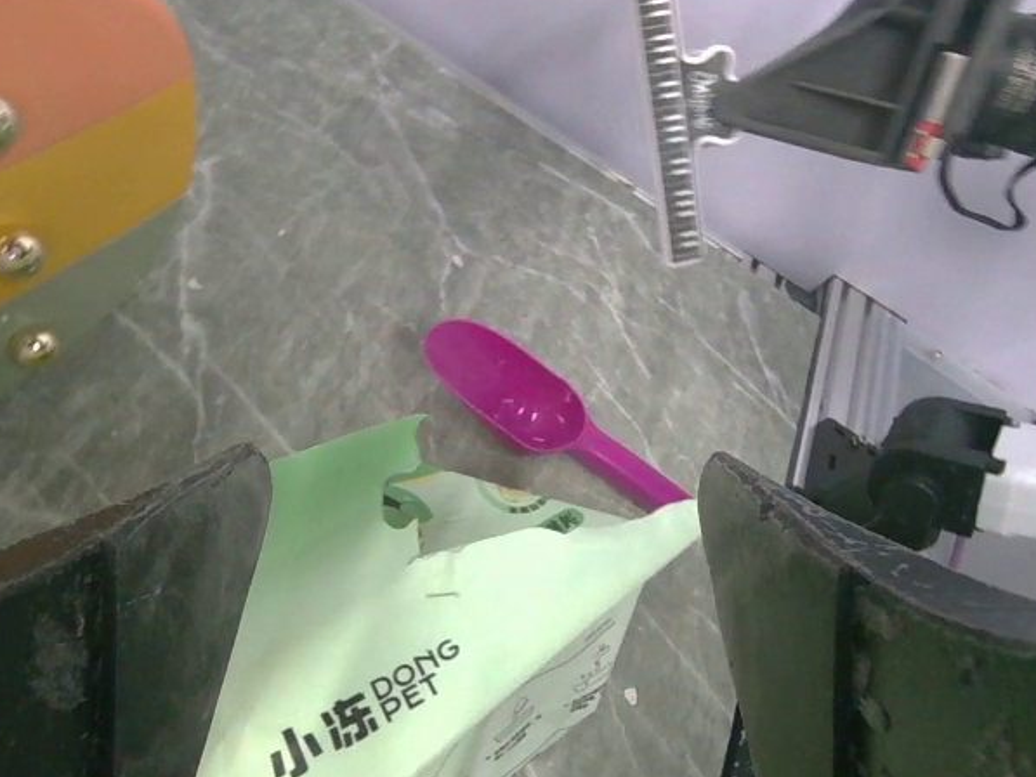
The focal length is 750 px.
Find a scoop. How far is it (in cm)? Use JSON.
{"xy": [526, 401], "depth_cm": 51.9}
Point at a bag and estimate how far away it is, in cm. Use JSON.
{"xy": [445, 592], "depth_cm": 26.4}
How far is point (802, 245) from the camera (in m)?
0.76
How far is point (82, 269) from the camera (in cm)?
37.8
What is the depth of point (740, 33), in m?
0.64
